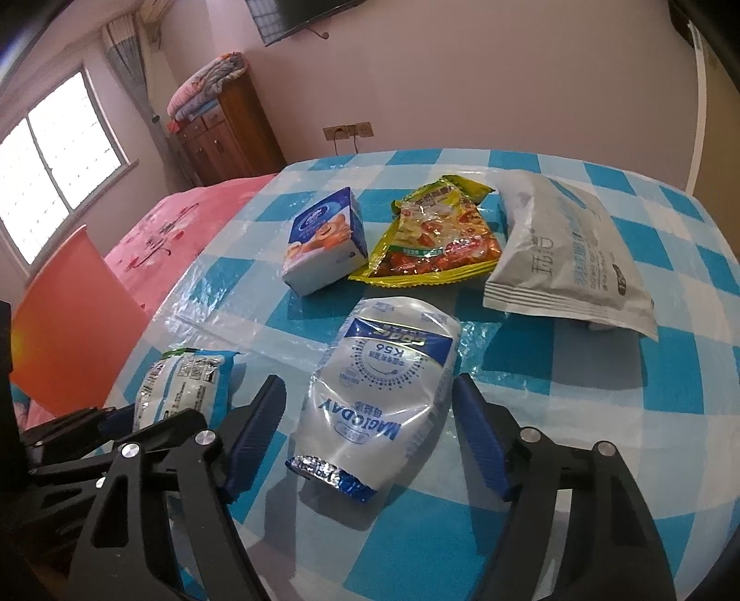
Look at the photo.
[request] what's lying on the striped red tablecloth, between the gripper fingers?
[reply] silver packet; cloth is blue-and-white checked
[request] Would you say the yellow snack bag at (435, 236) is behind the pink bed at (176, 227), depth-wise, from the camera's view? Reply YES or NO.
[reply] NO
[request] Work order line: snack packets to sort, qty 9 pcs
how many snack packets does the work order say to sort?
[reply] 9 pcs
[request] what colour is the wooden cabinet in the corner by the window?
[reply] The cabinet is brown.
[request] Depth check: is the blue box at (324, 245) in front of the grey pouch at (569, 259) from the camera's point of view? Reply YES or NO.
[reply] NO
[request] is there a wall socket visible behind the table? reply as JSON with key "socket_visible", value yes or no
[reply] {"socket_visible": "yes"}
